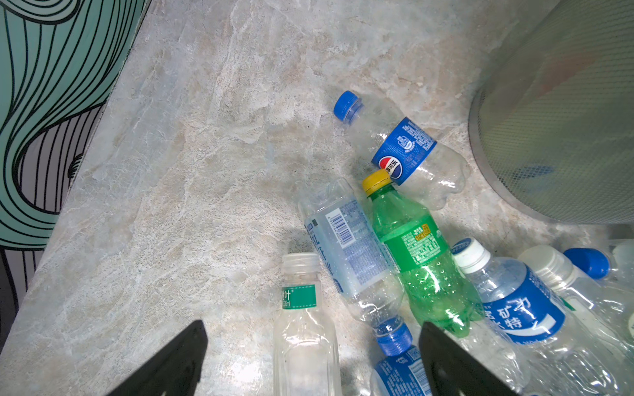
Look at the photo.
**Question:** Does the green bottle lie within 10 inches of the gripper's fingertips in a direct line?
**Answer:** yes

**Question:** Considering only the vertical axis of the image, is the green bottle down or up from the yellow cap at pixel (377, 180)?
**Answer:** down

**Question:** Will a move to the left bring the gripper farther from the yellow cap at pixel (377, 180)?
**Answer:** yes

**Question:** Which lateral direction should the end effector move to get clear of the blue Pepsi label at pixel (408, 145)?
**Answer:** left

**Question:** With respect to the picture, does the blue Pepsi label head down or up to reach the green bottle?
**Answer:** down

**Question:** Does a 3 inches forward stroke of the gripper leave the fingertips short of the yellow cap at pixel (377, 180)?
**Answer:** yes

